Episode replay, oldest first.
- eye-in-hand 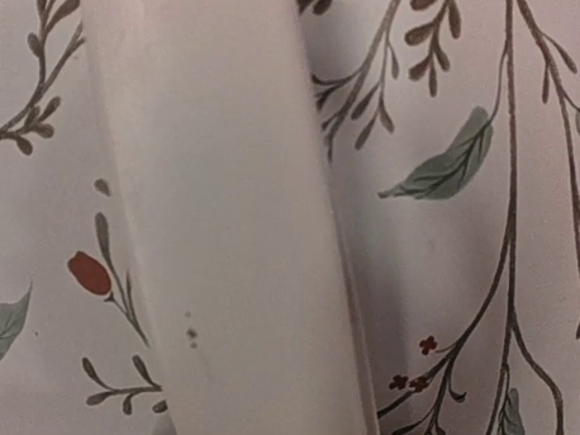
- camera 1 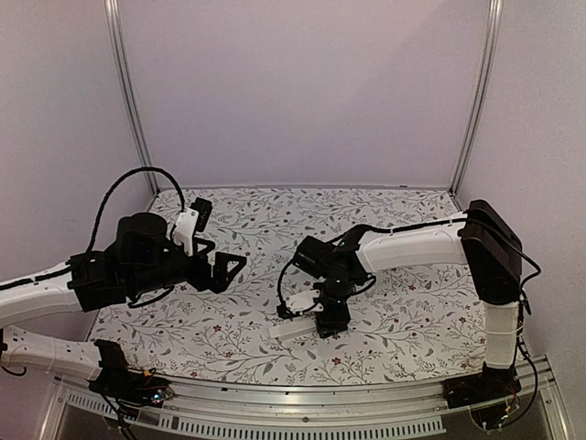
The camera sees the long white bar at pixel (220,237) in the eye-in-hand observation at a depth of 2.1in.
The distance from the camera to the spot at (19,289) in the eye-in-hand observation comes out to 3.3in.
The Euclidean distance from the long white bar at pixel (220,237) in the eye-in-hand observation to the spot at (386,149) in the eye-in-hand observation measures 1.6in.
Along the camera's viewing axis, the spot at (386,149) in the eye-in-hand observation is 3.1in out.
